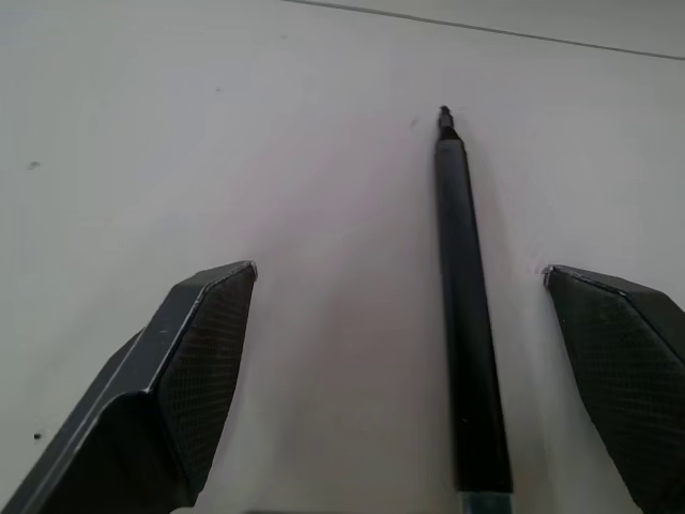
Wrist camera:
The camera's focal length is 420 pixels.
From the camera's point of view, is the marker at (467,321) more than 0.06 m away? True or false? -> True
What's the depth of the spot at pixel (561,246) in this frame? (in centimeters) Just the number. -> 11.3
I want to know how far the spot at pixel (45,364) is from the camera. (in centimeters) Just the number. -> 10.1
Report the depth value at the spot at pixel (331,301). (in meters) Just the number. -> 0.108
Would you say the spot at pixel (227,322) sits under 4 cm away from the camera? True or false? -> False
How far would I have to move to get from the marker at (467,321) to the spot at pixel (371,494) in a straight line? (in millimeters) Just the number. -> 43
